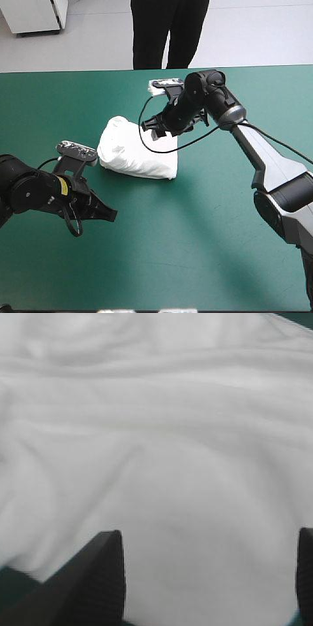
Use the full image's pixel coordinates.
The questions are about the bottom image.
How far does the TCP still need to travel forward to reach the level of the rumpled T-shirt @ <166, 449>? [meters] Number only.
0.110
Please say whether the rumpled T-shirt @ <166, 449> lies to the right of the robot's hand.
nope
